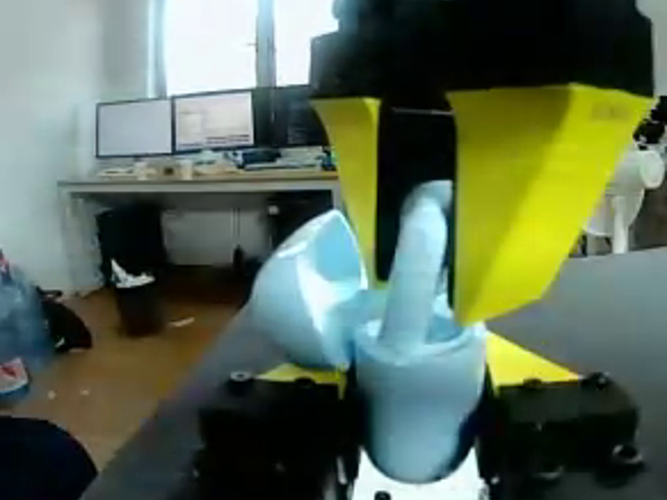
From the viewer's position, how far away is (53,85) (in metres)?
2.397

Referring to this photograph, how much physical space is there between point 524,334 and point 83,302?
9.058 ft

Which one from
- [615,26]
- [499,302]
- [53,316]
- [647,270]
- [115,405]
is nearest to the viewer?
[615,26]

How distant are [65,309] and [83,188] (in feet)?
2.354

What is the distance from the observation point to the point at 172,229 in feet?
10.270

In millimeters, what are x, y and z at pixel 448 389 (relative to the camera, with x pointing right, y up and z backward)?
(18, -24, -77)

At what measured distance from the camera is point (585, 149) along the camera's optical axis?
54 millimetres

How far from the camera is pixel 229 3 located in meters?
2.876

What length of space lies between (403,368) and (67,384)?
6.887ft

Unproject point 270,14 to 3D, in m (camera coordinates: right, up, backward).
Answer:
(-0.454, 1.501, -2.855)

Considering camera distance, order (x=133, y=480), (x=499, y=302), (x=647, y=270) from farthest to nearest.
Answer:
(x=647, y=270), (x=133, y=480), (x=499, y=302)

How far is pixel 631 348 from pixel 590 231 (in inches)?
32.37

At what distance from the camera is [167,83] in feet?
10.073

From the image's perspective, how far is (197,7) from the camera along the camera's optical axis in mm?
2921

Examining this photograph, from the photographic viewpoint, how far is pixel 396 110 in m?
0.081

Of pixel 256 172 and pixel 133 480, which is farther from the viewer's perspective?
pixel 256 172

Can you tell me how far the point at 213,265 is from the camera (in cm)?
316.6

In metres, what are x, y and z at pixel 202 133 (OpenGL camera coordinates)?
(-0.764, 0.633, -2.627)

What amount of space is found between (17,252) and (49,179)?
0.481 meters

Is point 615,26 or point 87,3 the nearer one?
point 615,26

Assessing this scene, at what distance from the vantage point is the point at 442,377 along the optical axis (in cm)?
7.6

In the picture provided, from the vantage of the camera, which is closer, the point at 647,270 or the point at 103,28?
the point at 647,270

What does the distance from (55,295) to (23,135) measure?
0.868 m
